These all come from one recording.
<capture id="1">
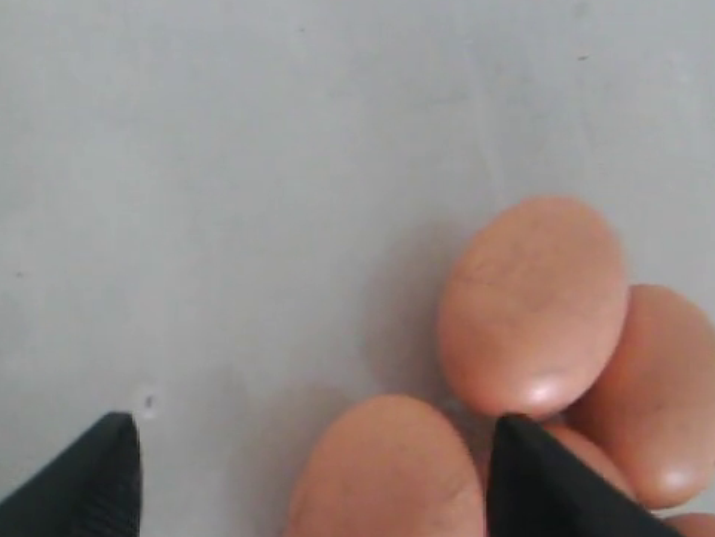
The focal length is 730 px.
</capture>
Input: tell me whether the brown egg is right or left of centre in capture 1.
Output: right
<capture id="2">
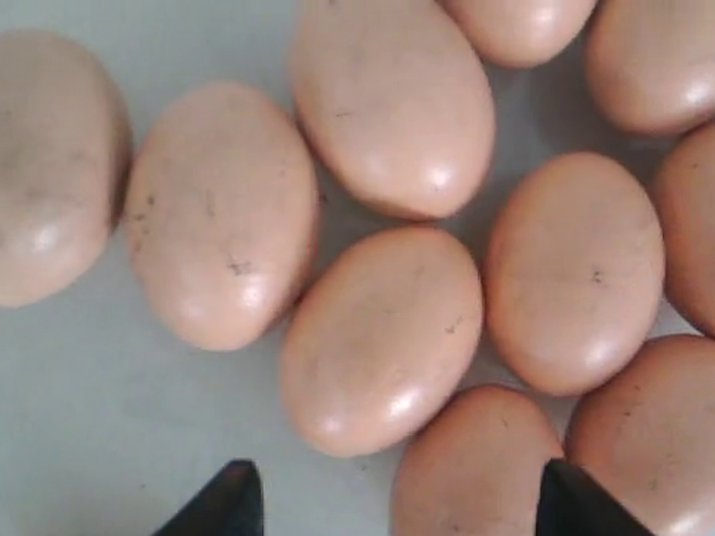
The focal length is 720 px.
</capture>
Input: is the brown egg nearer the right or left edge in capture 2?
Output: left
